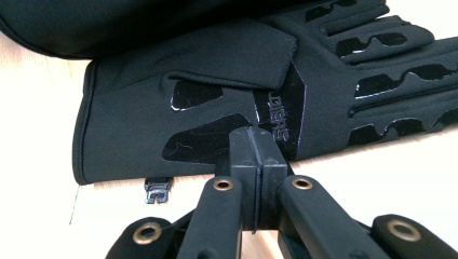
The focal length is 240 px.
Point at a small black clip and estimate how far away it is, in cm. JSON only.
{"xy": [158, 190], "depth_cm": 11.3}
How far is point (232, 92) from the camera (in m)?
0.13
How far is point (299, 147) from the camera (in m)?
0.11
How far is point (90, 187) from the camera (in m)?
0.13
